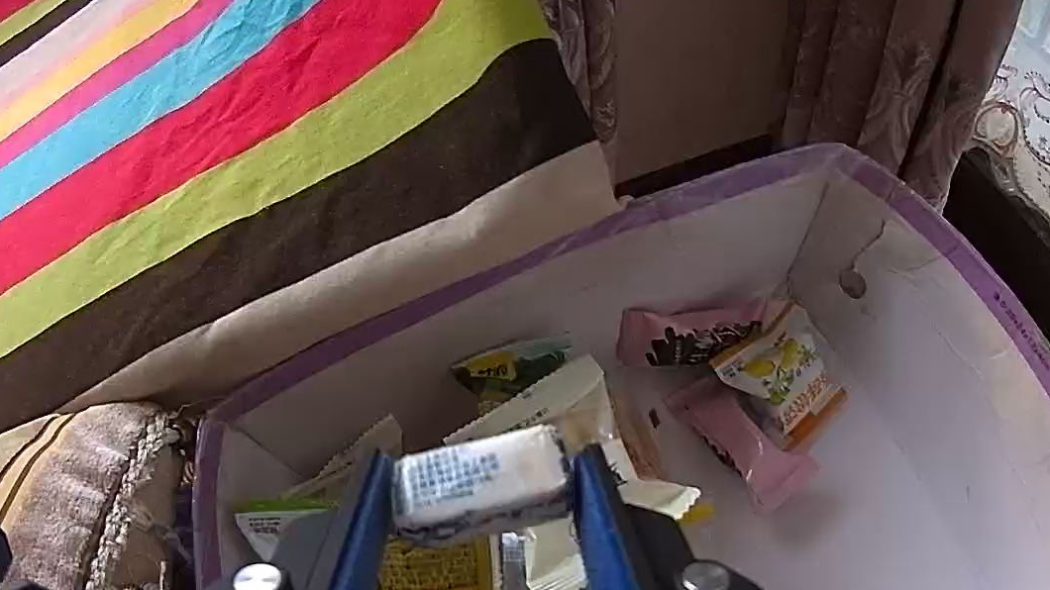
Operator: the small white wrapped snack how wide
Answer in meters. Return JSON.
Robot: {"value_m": 0.018}
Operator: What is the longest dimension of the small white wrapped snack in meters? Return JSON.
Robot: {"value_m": 0.033}
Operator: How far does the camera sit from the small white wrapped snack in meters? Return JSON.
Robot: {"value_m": 0.107}
